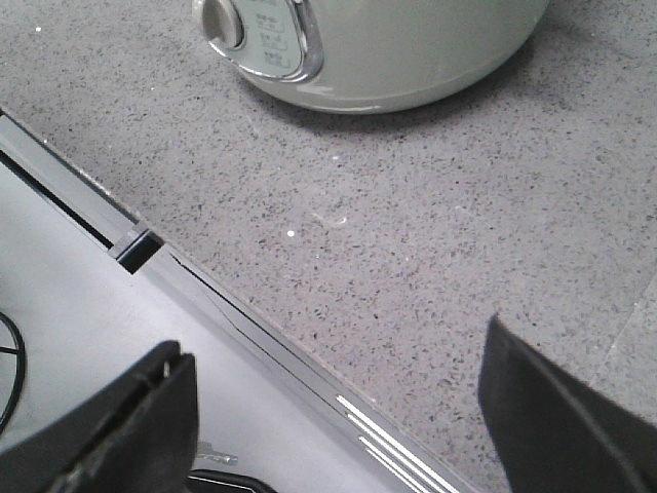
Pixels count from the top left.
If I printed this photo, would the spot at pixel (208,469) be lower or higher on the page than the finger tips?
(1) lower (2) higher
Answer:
(1)
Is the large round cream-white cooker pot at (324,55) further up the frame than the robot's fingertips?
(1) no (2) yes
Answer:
(2)
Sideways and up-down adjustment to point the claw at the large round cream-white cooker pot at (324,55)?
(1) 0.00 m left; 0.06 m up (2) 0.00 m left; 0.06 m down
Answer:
(1)
